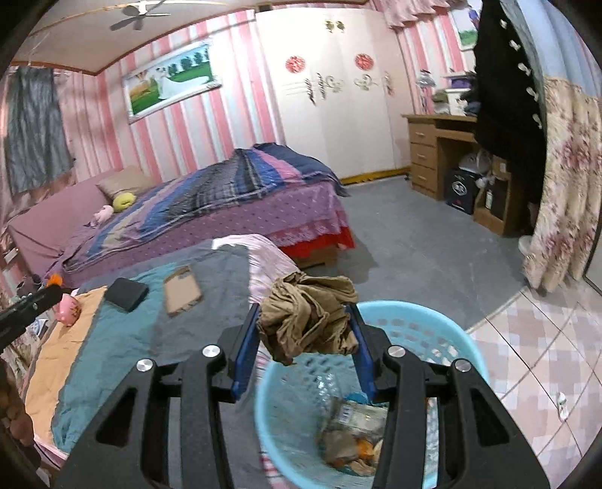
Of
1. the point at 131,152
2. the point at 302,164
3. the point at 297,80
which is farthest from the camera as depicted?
the point at 131,152

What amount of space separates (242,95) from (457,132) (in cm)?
234.1

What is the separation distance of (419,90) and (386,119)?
534mm

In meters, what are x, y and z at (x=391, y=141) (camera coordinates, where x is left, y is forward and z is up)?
(-1.006, 2.276, 1.183)

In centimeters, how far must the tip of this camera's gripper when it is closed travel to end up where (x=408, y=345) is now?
24.3

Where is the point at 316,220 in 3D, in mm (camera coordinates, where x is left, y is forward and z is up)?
(-64, 1025, 119)

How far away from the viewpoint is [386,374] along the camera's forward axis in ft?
0.22

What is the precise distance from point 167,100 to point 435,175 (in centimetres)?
305.3

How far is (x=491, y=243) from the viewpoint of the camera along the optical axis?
1052 mm

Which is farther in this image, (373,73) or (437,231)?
(373,73)

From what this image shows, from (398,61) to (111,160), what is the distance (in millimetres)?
3831

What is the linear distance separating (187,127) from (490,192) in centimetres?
313.1

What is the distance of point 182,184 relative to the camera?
1628 mm

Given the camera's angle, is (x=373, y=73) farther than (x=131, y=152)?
No

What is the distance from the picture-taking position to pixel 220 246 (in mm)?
516

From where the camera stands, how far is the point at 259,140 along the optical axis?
2.61m

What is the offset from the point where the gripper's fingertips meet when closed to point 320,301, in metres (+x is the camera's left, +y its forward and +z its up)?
(-0.009, -0.011, 0.008)

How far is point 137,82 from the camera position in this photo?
182.6 centimetres

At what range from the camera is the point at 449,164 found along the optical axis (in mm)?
1540

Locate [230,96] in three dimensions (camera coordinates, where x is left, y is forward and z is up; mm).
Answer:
(859, 2269, 1817)

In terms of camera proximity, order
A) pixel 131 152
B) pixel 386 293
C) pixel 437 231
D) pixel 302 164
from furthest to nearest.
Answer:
pixel 131 152
pixel 437 231
pixel 302 164
pixel 386 293

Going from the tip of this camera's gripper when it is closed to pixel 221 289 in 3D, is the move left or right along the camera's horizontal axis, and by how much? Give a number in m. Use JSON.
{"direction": "left", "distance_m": 0.138}

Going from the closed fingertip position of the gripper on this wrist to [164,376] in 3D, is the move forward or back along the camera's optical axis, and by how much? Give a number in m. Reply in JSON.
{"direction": "back", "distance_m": 0.066}

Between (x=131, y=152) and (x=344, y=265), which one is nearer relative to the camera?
(x=344, y=265)

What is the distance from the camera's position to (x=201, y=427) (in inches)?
1.62

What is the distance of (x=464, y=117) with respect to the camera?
1057 millimetres

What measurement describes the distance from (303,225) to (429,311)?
0.81 m
